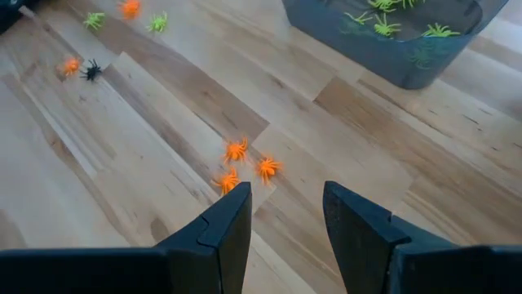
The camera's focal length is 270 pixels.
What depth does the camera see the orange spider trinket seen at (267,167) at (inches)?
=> 10.1 inches
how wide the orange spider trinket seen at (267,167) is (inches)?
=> 0.8 inches
